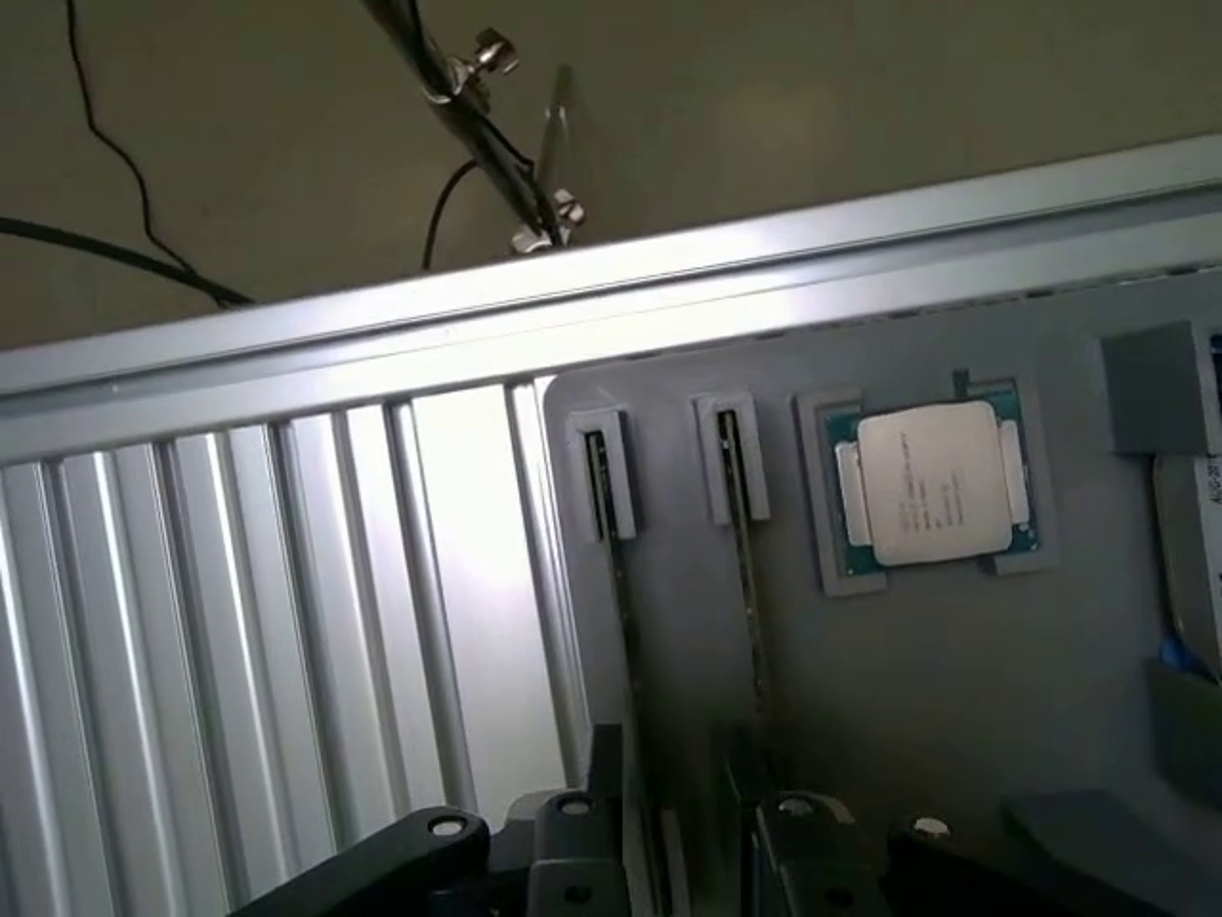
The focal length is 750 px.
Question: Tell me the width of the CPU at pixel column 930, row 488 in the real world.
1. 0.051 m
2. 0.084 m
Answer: 1. 0.051 m

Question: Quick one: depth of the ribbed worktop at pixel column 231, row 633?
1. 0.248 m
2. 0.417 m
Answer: 1. 0.248 m

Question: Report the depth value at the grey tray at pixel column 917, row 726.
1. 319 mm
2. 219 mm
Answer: 2. 219 mm

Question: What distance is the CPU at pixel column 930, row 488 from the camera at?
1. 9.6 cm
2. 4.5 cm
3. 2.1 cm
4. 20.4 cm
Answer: 4. 20.4 cm

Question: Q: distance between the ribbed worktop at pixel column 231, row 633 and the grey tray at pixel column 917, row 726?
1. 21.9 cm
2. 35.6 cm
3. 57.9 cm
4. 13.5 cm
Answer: 1. 21.9 cm

